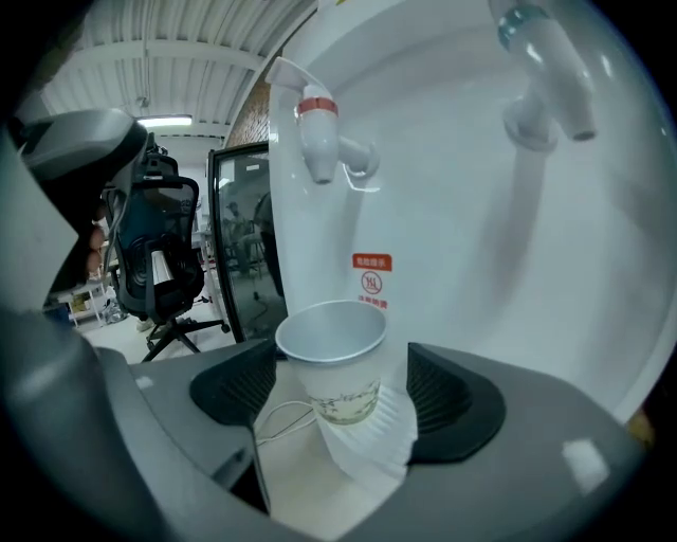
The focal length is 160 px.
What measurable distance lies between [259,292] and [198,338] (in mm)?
783

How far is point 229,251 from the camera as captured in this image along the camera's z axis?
23.74 inches

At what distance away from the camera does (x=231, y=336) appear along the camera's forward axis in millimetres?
910

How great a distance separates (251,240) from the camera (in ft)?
2.03

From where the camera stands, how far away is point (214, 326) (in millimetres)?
1002

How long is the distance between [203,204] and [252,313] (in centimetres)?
71.4

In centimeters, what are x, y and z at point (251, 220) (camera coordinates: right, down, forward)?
(-36.9, -19.9, 60.5)

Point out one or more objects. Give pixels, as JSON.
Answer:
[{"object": "white paper cup", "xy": [330, 364]}, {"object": "red-collared tap", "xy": [317, 119]}]

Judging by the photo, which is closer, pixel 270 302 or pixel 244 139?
pixel 270 302

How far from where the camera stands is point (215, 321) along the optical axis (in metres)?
0.93

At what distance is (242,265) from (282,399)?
0.57 metres

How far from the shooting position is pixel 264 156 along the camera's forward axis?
559 millimetres

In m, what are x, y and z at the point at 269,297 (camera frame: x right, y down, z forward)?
(-0.317, 0.133, 0.681)

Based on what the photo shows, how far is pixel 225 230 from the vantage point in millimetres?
586

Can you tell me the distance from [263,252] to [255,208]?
0.19m

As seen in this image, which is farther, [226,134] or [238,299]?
[226,134]

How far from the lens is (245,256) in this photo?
626 mm
